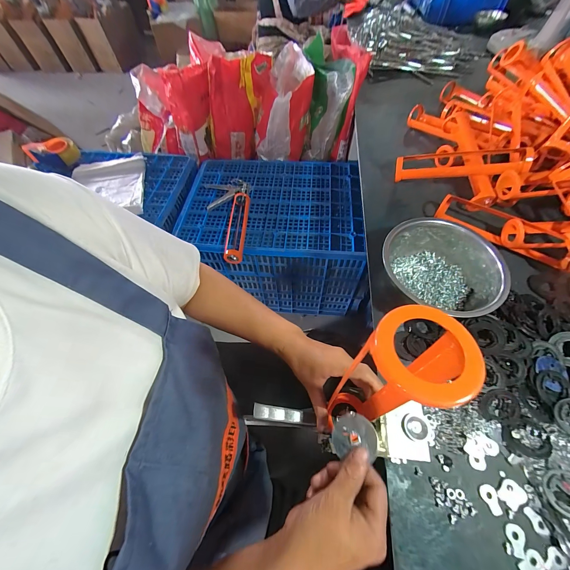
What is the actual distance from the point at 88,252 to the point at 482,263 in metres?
0.555

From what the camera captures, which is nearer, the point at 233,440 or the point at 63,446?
the point at 63,446

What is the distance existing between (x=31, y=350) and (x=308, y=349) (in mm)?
270

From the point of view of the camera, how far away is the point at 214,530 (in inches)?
13.18

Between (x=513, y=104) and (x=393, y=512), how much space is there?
87.2cm

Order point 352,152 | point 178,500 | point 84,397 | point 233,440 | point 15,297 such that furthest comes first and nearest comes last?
1. point 352,152
2. point 233,440
3. point 178,500
4. point 84,397
5. point 15,297

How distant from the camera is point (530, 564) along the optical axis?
279 mm

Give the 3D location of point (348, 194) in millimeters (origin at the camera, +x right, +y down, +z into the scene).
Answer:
(221, -313, 878)

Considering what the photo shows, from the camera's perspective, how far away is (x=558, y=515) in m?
0.293

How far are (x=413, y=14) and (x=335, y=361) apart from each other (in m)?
1.477

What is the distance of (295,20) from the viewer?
1465 millimetres

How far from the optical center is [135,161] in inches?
40.41

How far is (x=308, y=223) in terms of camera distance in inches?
32.32

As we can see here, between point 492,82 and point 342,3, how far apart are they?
112.9 centimetres

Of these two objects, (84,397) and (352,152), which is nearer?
(84,397)

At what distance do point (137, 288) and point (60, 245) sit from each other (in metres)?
0.065

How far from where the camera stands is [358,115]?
0.849 meters

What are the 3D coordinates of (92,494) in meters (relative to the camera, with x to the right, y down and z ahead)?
(-0.129, 0.141, 0.171)

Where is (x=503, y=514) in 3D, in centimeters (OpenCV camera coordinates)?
(25.8, 27.1, 30.1)

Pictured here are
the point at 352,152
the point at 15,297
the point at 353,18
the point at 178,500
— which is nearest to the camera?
the point at 15,297

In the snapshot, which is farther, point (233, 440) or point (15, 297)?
point (233, 440)

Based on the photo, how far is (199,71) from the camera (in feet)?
2.982

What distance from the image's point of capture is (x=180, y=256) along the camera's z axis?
34.7cm
